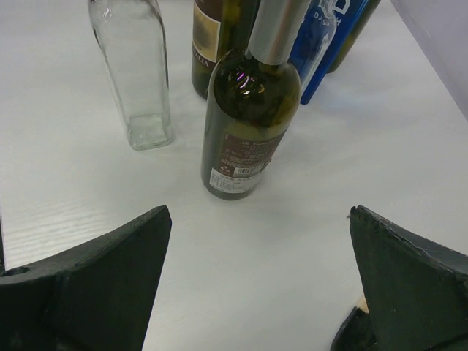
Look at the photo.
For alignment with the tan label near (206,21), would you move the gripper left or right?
left
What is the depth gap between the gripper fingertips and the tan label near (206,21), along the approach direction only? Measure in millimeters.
251mm
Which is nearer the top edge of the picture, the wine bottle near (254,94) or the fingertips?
the wine bottle near (254,94)
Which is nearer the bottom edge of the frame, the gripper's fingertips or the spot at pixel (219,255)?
the spot at pixel (219,255)
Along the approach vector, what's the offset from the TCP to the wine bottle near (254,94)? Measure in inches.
4in
